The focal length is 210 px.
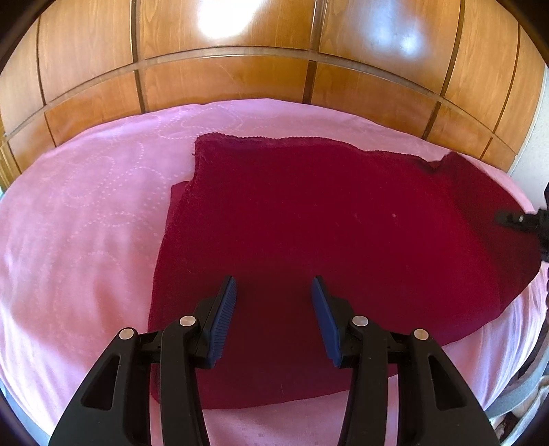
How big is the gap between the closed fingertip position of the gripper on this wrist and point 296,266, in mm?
23

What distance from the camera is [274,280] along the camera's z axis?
13.8cm

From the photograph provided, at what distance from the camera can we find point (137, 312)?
0.418 ft

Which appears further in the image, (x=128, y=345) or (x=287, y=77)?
(x=287, y=77)

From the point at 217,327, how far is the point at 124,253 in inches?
5.49

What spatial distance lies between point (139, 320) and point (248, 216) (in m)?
0.119

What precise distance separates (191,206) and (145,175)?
0.125m

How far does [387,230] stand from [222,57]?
436mm

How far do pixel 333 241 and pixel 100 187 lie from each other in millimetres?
289

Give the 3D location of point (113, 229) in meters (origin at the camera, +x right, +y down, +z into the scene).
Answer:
(-0.165, 0.001, 0.172)

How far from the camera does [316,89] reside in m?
0.390

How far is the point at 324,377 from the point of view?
10.5 cm

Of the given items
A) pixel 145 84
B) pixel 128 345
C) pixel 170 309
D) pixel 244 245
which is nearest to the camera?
pixel 128 345

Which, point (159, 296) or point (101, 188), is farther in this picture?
point (101, 188)

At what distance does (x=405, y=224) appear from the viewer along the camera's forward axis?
0.595ft

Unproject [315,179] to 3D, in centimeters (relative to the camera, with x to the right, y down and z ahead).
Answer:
(4.0, -4.6, 19.4)

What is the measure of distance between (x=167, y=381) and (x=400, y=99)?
2.031 ft

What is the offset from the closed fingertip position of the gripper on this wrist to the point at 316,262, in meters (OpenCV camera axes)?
(0.031, -0.010, 0.019)

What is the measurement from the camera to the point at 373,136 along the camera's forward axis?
35.6 centimetres

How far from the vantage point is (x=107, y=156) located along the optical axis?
252 mm

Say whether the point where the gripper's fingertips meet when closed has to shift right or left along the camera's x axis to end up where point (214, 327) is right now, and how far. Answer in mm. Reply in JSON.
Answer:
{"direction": "left", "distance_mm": 24}

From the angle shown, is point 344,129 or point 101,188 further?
point 344,129

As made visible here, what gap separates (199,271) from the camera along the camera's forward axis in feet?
0.435

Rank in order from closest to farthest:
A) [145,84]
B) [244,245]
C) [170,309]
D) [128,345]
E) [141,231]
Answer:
[128,345] → [170,309] → [244,245] → [141,231] → [145,84]

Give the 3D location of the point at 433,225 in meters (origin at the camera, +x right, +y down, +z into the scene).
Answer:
(0.176, -0.003, 0.185)

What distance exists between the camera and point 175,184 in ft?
0.666

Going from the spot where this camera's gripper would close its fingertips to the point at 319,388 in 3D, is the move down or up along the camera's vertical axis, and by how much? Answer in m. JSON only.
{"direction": "down", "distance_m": 0.064}
